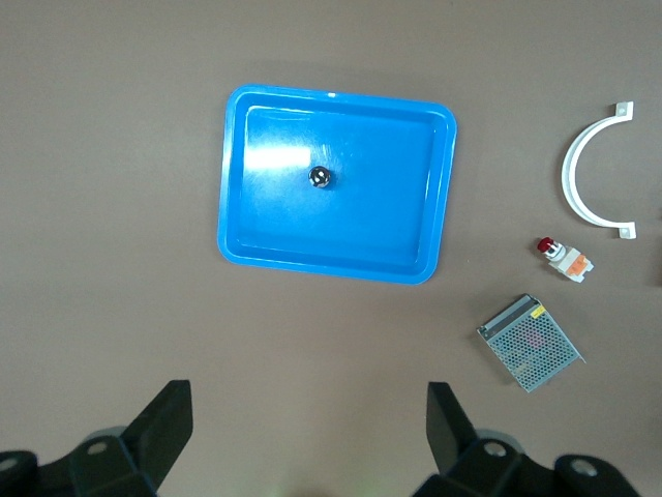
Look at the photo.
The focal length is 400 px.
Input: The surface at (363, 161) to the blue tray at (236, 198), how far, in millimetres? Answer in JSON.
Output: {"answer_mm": 202}
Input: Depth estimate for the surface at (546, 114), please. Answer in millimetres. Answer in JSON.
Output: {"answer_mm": 589}
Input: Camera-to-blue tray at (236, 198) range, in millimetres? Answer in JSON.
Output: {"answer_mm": 615}
